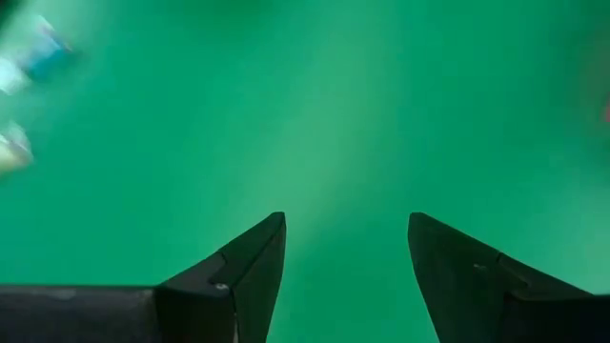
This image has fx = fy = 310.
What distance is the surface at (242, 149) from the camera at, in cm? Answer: 27.1 cm
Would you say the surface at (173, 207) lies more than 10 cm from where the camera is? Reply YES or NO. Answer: YES
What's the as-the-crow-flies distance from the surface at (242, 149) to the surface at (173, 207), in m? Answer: 0.076 m
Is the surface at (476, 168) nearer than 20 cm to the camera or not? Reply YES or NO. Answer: NO
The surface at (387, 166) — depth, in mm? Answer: 264 mm
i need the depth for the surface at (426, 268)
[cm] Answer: 9.0 cm
